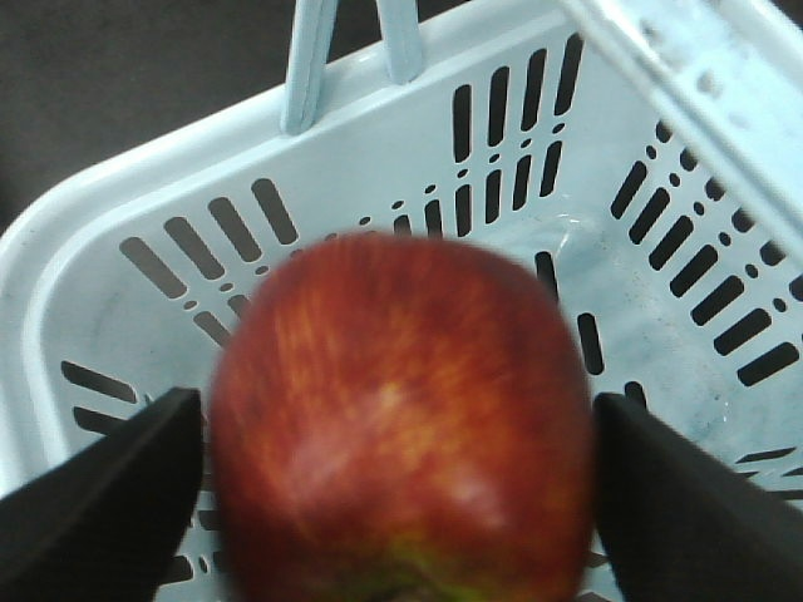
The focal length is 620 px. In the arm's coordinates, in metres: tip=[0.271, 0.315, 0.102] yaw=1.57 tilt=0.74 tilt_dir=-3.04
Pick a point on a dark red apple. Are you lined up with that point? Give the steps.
Dark red apple: at (402, 425)
Going straight down, the gripper lands at: (405, 436)
Error right in the picture ~ 0.001 m
Error up in the picture ~ -0.002 m
Picture right, in the arm's axes = (cos(yaw), sin(yaw)) = (cos(1.57), sin(1.57)) = (0.001, 1.000)
Picture up, in the arm's axes = (-sin(yaw), cos(yaw)) = (-1.000, 0.001)
Move = error right * picture right + error up * picture up = 0.001 * (0.001, 1.000) + (-0.002) * (-1.000, 0.001) = (0.002, 0.001) m
Target = tip + move = (0.271, 0.315) + (0.002, 0.001) = (0.273, 0.316) m
Length of the move = sqrt(0.002**2 + 0.001**2) = 0.002 m
Lined up (within 0.02 m)? 0.002 < 0.02, so yes
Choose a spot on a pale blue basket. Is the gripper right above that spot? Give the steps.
Pale blue basket: at (126, 213)
Going straight down, the gripper lands at: (405, 436)
Error right in the picture ~ -0.091 m
Error up in the picture ~ 0.073 m
Picture right, in the arm's axes = (cos(yaw), sin(yaw)) = (cos(1.57), sin(1.57)) = (0.001, 1.000)
Picture up, in the arm's axes = (-sin(yaw), cos(yaw)) = (-1.000, 0.001)
Move = error right * picture right + error up * picture up = -0.091 * (0.001, 1.000) + 0.073 * (-1.000, 0.001) = (-0.073, -0.091) m
Target = tip + move = (0.271, 0.315) + (-0.073, -0.091) = (0.198, 0.224) m
Length of the move = sqrt((-0.073)**2 + (-0.091)**2) = 0.117 m
Lined up (within 0.02 m)? 0.117 >= 0.02, so no
